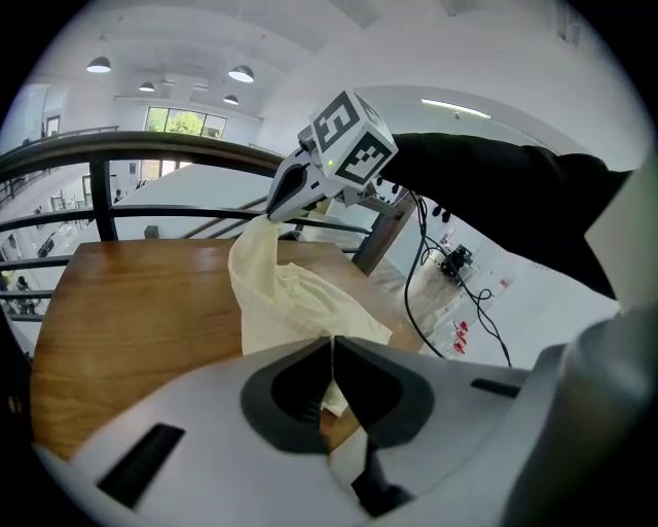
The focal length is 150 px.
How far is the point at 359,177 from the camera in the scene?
0.530 ft

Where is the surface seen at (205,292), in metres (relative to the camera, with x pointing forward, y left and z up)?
(0.297, 0.284, -0.070)

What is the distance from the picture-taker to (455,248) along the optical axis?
373.3 centimetres

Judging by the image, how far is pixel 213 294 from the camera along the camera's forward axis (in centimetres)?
30.3

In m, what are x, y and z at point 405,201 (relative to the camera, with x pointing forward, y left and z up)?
(1.126, -0.614, 0.490)

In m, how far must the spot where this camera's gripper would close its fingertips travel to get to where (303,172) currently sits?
0.202

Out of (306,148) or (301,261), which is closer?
(306,148)

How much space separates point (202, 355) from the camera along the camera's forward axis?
20.3 cm

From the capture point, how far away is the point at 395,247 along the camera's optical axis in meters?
3.144

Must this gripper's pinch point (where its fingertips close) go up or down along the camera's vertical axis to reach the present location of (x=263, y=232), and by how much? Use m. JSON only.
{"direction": "up", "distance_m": 0.099}

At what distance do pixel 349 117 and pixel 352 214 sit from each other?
12.607ft

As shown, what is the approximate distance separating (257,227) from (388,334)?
0.443m

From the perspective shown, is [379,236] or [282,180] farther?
[379,236]

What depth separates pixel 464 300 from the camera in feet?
5.618

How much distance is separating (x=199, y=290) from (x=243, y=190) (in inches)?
73.10

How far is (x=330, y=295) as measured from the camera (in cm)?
44.9

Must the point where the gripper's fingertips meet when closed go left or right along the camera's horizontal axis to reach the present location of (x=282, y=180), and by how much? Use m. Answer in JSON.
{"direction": "left", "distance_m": 0.079}

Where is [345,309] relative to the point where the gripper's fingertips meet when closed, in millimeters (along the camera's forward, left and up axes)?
(324, -40, -83)

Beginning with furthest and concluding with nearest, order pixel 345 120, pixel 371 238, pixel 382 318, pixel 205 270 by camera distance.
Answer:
pixel 371 238 → pixel 382 318 → pixel 205 270 → pixel 345 120

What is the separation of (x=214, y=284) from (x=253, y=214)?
1.080ft

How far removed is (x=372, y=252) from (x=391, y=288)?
4.458 feet

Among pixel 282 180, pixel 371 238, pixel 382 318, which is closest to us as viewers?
pixel 282 180

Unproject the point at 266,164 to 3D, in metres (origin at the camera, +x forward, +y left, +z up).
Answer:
(0.435, 0.202, 0.318)

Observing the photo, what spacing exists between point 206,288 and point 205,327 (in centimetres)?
10.2

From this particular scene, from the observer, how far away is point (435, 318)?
2.168 metres

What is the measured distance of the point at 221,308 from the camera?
11.46 inches

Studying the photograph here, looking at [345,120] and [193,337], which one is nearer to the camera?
[345,120]
